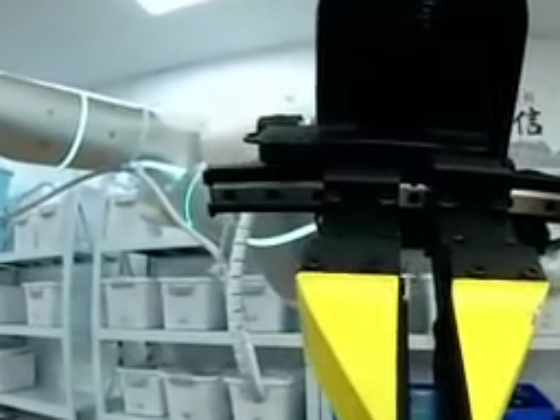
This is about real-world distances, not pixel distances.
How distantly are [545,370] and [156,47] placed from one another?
115.23 inches

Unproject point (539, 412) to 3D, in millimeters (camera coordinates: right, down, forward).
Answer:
(898, 705, 1324)

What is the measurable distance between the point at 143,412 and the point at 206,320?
61.0 cm

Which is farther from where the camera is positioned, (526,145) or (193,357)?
(193,357)

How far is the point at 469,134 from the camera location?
158 mm

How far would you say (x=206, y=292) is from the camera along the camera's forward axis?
2015 mm

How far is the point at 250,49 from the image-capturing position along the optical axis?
2810 mm

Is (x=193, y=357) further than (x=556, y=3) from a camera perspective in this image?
Yes

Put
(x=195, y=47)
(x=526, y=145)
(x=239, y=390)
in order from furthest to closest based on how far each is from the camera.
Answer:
(x=195, y=47), (x=526, y=145), (x=239, y=390)

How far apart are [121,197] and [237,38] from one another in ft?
3.817

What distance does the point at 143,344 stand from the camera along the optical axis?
2.588 meters

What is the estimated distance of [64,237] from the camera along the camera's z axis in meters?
2.399

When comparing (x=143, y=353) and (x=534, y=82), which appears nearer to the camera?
(x=534, y=82)

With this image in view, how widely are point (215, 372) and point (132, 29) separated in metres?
2.040

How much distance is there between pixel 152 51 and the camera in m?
2.832

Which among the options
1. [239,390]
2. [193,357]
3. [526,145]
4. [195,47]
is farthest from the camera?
[195,47]

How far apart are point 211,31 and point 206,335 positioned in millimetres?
1740

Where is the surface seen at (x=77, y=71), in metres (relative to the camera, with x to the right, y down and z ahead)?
(-1.503, -1.035, 3.002)

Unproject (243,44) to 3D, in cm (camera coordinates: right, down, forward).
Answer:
(-27.9, -102.6, 277.1)

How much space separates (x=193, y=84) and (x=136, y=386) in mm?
1828

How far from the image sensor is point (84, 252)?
2427 mm

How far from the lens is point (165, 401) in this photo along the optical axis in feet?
6.670

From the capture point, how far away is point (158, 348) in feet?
8.349
